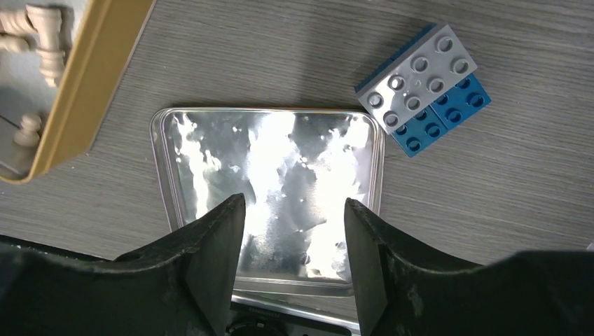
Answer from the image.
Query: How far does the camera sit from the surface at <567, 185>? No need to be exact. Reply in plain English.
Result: From the lens, the surface at <567, 185> is about 9 inches away.
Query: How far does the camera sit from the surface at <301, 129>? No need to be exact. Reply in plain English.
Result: From the lens, the surface at <301, 129> is about 10 inches away.
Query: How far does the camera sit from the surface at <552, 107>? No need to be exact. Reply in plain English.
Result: From the lens, the surface at <552, 107> is about 8 inches away.
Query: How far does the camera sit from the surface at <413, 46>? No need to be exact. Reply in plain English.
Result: From the lens, the surface at <413, 46> is about 7 inches away.
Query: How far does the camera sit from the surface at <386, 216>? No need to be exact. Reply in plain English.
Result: From the lens, the surface at <386, 216> is about 10 inches away.
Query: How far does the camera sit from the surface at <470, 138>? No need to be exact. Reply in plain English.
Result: From the lens, the surface at <470, 138> is about 9 inches away.
